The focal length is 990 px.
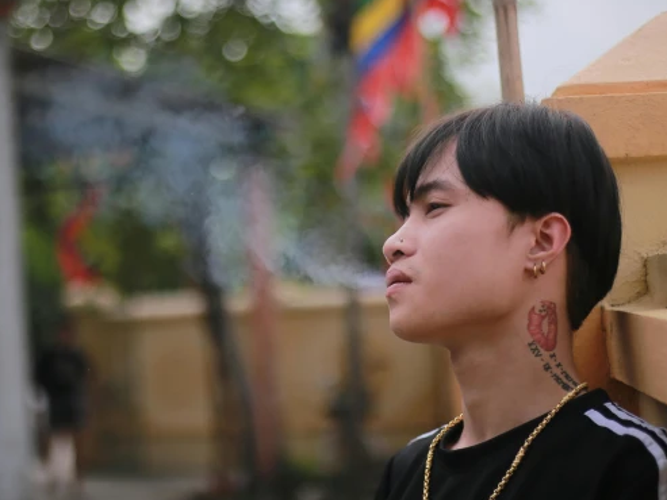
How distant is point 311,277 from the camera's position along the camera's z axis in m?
10.3

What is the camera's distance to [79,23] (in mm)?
9477

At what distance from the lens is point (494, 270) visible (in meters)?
1.40

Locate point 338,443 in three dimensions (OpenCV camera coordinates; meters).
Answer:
(0.05, 1.85, 9.43)

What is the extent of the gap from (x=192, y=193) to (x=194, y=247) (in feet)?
1.87

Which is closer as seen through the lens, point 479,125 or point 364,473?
point 479,125

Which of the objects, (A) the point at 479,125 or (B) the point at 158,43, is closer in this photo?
(A) the point at 479,125

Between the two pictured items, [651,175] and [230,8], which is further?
[230,8]

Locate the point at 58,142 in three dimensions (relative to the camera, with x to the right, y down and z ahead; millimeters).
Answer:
(-2231, -875, 7966)

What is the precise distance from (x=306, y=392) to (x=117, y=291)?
2730 mm

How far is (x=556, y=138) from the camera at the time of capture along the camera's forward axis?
1.41 m

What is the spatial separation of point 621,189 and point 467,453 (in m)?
0.54

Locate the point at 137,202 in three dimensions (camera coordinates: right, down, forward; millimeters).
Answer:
(-1971, -483, 9883)

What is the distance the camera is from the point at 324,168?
915cm

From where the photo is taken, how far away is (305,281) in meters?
12.1

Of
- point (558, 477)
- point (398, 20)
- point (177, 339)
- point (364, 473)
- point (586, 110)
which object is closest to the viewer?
point (558, 477)

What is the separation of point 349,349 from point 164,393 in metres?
4.97

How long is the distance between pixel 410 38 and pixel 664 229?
215 inches

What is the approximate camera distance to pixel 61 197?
1254 centimetres

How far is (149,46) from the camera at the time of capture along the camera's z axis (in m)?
9.39

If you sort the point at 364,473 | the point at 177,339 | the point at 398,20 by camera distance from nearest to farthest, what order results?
the point at 398,20 < the point at 364,473 < the point at 177,339

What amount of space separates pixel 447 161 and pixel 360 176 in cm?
790

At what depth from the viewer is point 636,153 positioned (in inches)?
65.3
